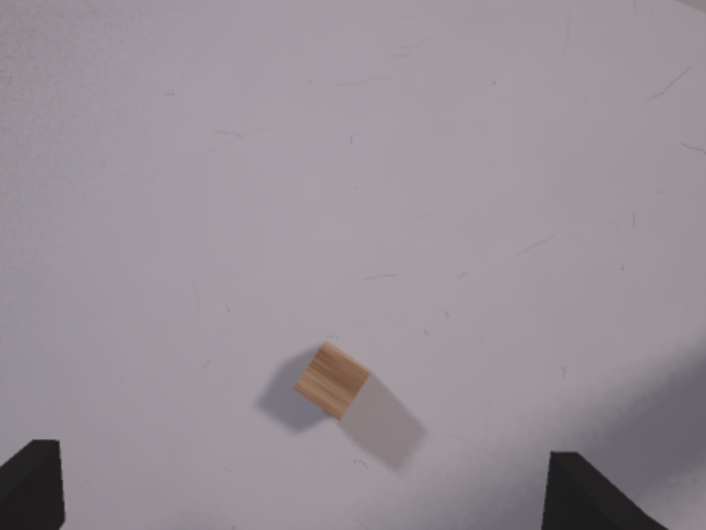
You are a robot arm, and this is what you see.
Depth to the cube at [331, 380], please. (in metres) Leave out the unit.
0.227
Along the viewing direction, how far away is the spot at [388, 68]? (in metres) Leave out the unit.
0.268
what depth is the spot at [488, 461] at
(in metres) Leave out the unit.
0.246
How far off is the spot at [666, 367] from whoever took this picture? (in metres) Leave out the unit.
0.251
